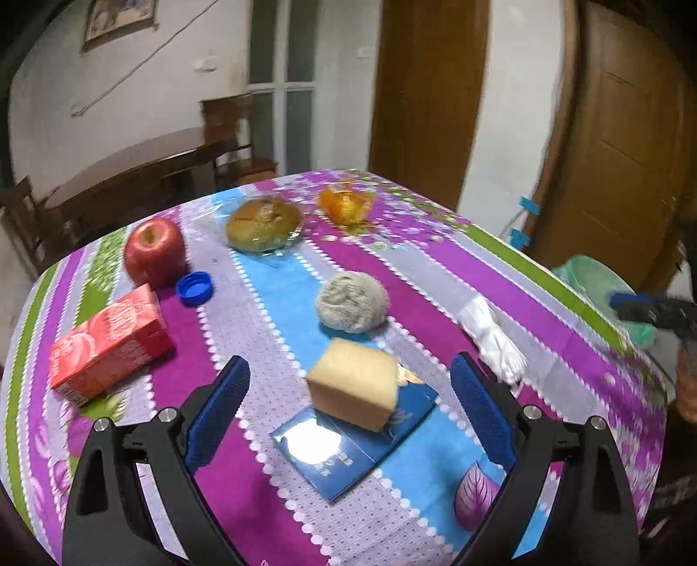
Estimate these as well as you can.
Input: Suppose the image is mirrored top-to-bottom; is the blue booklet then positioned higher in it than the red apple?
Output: Yes
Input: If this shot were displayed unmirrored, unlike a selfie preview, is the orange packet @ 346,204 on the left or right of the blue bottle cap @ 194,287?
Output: Right
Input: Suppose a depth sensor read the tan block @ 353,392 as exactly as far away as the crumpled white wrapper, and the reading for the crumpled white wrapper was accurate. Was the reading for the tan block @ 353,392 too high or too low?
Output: Too high
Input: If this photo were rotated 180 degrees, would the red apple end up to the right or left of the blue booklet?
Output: Right
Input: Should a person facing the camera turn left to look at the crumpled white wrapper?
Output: Yes
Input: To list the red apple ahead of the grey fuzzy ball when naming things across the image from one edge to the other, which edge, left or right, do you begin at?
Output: Left
